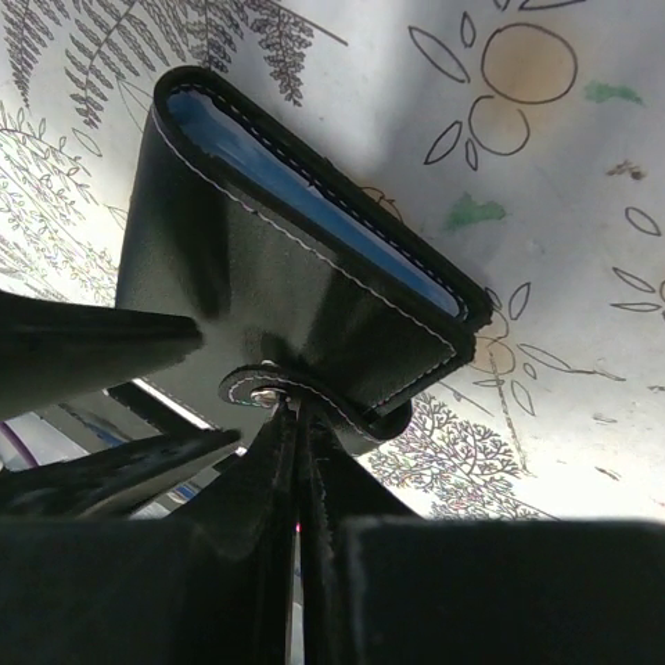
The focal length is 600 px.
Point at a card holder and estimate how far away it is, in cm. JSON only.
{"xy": [334, 311], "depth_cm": 11.5}
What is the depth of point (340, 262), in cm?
10.6
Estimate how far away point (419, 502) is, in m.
0.191
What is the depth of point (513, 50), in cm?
8.0
